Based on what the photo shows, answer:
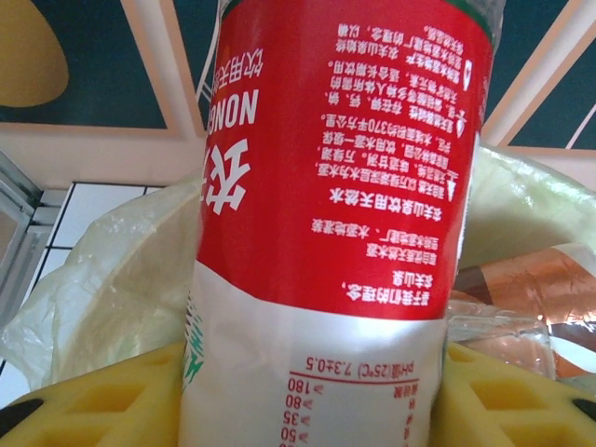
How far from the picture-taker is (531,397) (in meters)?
0.070

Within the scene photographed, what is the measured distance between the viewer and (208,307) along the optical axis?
64 millimetres

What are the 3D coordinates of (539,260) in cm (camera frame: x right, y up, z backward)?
(10.8, -1.5, -16.1)

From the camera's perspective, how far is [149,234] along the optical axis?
149 mm

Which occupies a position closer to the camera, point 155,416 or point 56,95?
point 155,416

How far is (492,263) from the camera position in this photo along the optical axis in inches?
6.95

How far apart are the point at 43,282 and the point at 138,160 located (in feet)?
1.190

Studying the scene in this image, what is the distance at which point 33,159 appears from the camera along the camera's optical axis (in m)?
0.468

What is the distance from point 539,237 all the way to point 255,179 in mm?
189

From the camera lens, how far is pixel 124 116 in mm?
400

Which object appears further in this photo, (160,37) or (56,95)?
(56,95)

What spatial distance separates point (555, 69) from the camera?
0.335 m

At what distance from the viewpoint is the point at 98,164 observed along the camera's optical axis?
0.474 m

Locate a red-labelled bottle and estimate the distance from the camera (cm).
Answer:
[335,185], 5.6 cm

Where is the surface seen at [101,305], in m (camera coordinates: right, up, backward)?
(-0.073, -0.030, -0.137)

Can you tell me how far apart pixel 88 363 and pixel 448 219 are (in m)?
0.134

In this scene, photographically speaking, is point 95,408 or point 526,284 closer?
point 95,408

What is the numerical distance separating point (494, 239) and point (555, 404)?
0.167m
